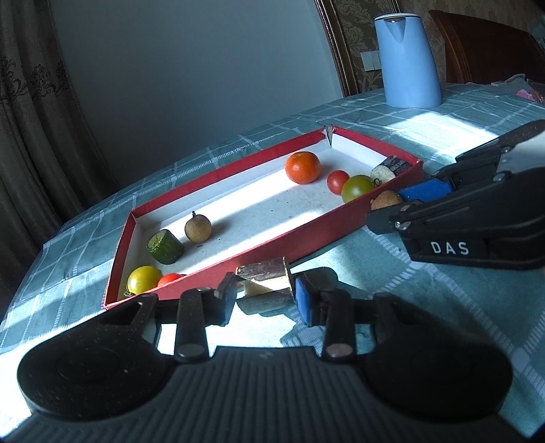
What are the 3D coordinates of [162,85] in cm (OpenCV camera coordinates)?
(-47.5, -60.2, 99.1)

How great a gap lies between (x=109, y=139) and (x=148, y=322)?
1.33 meters

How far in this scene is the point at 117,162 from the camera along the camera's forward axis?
114.3 cm

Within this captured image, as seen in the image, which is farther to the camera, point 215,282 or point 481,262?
point 215,282

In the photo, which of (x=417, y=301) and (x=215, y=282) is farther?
(x=215, y=282)

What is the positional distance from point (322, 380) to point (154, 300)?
2.72 inches

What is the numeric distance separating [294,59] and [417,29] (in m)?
0.70

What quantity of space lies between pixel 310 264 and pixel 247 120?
104.4cm

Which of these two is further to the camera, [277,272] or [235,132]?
[235,132]

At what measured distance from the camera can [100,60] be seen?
87.1cm

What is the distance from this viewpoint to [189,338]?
0.07m

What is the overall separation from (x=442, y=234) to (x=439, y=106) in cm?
53.5

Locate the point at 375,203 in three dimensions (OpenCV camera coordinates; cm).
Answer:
(8.6, -1.0, 18.8)

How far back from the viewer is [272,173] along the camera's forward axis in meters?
0.35

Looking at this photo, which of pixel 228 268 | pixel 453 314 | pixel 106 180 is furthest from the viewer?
pixel 106 180

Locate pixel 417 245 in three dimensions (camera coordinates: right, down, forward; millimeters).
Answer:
(78, 15, 114)

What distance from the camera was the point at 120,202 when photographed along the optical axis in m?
0.49

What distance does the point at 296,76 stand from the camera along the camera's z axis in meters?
1.01

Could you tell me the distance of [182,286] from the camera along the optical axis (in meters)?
0.17

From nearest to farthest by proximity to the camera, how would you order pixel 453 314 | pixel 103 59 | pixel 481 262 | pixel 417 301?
pixel 481 262 → pixel 453 314 → pixel 417 301 → pixel 103 59

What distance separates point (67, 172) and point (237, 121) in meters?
0.84

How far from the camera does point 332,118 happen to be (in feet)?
1.71

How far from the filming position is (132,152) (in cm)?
113.1
